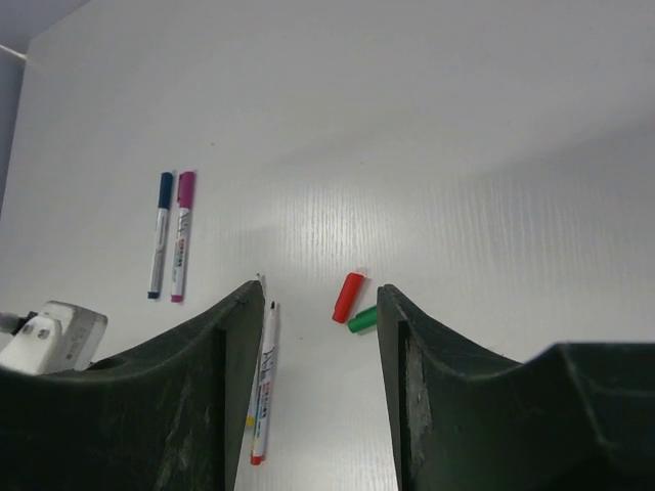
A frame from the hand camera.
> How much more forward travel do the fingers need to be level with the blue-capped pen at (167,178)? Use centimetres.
25.9cm
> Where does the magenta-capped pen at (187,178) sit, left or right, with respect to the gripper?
Left
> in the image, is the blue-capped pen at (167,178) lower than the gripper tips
No
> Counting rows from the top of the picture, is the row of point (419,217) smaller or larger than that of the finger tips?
Smaller
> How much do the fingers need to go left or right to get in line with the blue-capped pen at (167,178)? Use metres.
Left 0.186m
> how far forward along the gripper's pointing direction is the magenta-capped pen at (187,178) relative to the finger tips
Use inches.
9.7in
